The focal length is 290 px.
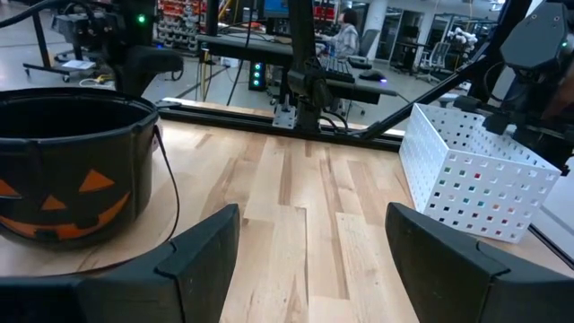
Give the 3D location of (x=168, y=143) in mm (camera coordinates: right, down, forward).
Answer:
(-239, -42, 569)

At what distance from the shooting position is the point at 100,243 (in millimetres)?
320

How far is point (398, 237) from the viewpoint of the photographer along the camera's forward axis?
0.096 meters

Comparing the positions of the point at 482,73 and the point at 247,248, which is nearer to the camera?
the point at 247,248

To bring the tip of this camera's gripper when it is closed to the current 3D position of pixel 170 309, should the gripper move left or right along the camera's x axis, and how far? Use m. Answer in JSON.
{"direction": "left", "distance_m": 0.033}

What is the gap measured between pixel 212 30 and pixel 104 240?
1053mm

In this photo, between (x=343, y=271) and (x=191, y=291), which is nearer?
(x=191, y=291)

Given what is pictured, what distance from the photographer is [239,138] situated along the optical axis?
25.01 inches

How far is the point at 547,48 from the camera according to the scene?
391 mm

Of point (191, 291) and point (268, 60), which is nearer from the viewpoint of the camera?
point (191, 291)

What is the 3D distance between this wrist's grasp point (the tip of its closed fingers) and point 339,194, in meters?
0.384

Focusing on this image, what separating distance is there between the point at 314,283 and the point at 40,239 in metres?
0.274

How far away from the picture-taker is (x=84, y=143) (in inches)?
9.64

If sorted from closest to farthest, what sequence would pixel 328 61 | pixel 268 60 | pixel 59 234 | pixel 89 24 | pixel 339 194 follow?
pixel 59 234 < pixel 89 24 < pixel 339 194 < pixel 268 60 < pixel 328 61

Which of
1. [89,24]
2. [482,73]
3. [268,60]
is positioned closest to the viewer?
[89,24]

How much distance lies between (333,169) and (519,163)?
0.288 m

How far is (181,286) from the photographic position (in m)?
0.060

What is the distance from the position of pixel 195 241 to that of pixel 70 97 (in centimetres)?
39.8

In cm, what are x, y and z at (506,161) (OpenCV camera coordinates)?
(28.3, -0.4, 37.6)

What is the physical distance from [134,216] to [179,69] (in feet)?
0.706

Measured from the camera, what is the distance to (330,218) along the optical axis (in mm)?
421

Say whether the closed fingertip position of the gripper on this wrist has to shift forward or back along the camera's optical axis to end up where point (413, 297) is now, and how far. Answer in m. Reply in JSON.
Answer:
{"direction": "back", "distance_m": 0.022}

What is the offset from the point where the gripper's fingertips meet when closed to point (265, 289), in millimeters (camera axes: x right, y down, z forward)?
(-35, 109, 188)

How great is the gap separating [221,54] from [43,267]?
102.5 centimetres

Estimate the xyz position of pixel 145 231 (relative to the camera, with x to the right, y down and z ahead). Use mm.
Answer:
(-173, 81, 347)

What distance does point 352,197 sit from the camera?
482 mm

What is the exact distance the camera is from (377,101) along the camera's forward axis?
1109 millimetres
